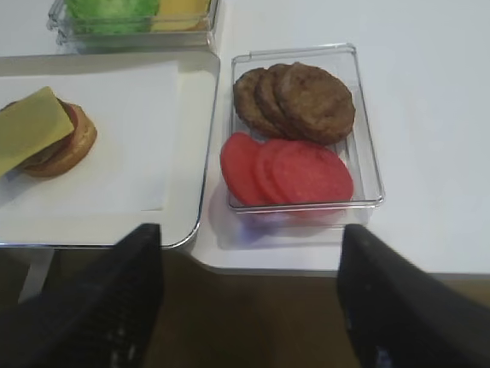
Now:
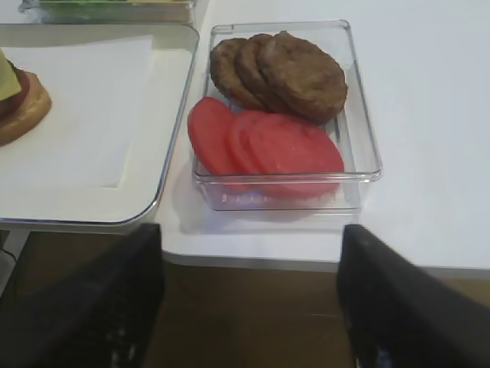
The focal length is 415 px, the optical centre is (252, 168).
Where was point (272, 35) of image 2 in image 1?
[287, 65]
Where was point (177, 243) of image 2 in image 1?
[215, 258]
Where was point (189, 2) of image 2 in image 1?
[209, 31]
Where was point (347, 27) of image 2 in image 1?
[354, 52]
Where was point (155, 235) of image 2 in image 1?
on the gripper
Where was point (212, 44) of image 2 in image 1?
[233, 76]
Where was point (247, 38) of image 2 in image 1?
[264, 68]
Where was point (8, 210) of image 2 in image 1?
[76, 234]
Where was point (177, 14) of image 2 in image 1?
[198, 39]
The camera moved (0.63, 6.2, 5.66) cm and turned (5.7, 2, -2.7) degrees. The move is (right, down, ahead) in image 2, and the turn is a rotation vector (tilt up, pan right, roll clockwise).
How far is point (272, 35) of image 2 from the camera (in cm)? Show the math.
Same point in image 1: (287, 65)
Lens distortion: small
With the camera's turn undone = (287, 65) rotated by (-5.7, -2, 2.7) degrees = (276, 109)
Parallax in y = 109 - 35 = 74 px
Pixels from centre = 109 - 168 = -59 px
Depth = (focal length * move down - pixels from centre * move ahead) / parallax = (415 * 6.2 - (-59) * 5.66) / 74 = (2573 - (-333.94)) / 74 = 2906.94 / 74 = 39.3 cm
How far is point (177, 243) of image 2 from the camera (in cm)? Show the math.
Same point in image 1: (215, 258)
Lens distortion: small
With the camera's turn undone = (215, 258) rotated by (-5.7, -2, 2.7) degrees = (194, 300)
Parallax in y = 300 - 243 = 57 px
Pixels from centre = 300 - 168 = 132 px
Depth = (focal length * move down - pixels from centre * move ahead) / parallax = (415 * 6.2 - 132 * 5.66) / 57 = (2573 - 747.12) / 57 = 1825.88 / 57 = 32.0 cm
